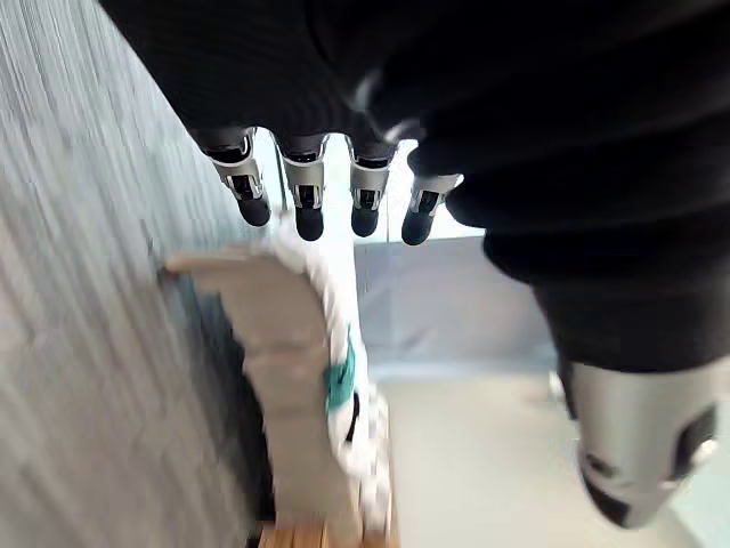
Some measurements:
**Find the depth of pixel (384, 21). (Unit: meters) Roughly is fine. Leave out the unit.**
0.05

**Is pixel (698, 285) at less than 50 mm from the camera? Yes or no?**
No

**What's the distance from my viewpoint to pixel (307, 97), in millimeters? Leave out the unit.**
61

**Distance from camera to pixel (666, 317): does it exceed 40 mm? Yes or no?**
Yes

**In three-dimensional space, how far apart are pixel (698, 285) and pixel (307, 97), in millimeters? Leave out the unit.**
80

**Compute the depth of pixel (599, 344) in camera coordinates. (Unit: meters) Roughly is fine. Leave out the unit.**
0.10

